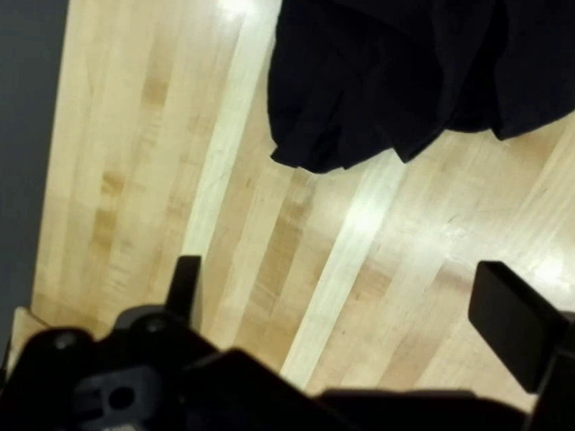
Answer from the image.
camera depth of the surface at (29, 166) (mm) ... 1762
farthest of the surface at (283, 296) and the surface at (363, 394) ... surface at (283, 296)
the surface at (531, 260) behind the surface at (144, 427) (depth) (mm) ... 249
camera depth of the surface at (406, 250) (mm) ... 391
